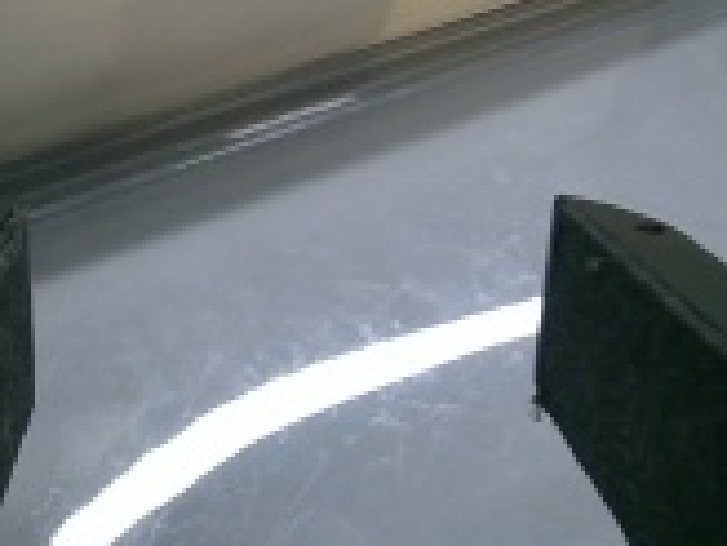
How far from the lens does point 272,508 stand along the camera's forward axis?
0.137m

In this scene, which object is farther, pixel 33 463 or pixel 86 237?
pixel 86 237

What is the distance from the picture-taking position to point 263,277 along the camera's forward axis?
159 millimetres

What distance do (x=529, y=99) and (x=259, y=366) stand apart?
8.3 cm

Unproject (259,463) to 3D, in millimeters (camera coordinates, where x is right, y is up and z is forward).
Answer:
(-16, -28, 141)

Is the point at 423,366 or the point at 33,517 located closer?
the point at 33,517

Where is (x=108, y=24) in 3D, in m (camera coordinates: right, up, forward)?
(-0.039, 0.038, 0.142)

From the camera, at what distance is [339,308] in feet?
0.522

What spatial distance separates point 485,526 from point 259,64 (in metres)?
0.087

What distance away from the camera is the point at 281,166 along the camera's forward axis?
17.3 cm

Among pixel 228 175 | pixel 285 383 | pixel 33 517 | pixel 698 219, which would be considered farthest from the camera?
pixel 698 219

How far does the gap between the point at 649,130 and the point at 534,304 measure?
0.053 metres

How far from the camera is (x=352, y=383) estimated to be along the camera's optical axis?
0.498 ft

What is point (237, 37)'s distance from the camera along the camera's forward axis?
0.535 feet

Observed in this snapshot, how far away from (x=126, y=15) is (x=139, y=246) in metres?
0.038

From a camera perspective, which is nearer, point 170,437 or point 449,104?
point 170,437

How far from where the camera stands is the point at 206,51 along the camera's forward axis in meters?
0.161

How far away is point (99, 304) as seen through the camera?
148 mm

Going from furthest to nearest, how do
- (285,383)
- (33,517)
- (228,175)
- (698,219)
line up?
1. (698,219)
2. (228,175)
3. (285,383)
4. (33,517)

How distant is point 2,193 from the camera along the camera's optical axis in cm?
15.3

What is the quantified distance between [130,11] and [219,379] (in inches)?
2.29

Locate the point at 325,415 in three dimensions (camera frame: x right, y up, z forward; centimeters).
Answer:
(-0.6, -2.1, 14.8)
